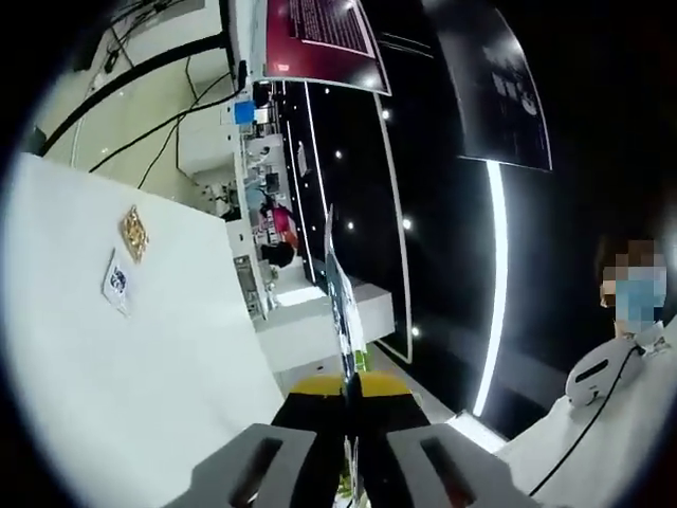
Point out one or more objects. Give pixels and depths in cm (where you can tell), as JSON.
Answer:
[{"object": "bright light strip", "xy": [499, 286], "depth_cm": 155.1}, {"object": "large white wall panel", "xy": [127, 360]}, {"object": "small gold square tag", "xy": [132, 233]}, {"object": "dark red poster", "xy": [317, 37]}, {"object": "white sticker", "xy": [116, 282]}]

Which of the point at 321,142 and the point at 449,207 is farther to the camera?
the point at 321,142

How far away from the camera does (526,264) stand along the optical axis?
141.1cm

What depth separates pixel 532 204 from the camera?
4.106 feet

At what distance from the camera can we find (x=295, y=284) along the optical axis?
229.51 inches

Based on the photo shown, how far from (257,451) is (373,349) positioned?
4393 mm

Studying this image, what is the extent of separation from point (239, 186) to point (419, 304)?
2797 millimetres

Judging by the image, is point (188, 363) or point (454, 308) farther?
point (454, 308)

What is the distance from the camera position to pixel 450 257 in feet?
7.649

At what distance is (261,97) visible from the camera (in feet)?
11.421

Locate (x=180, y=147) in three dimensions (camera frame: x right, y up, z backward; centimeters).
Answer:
(-188.4, 135.6, -169.2)

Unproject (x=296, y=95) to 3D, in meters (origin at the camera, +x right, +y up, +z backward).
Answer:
(-1.352, 4.511, -4.434)

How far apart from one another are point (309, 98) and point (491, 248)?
16.767ft

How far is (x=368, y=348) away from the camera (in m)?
4.196

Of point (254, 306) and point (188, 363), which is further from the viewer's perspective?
point (254, 306)

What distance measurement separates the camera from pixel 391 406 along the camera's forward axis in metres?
0.072

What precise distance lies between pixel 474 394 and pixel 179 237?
10.603 ft

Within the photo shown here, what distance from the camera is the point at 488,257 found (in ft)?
6.141
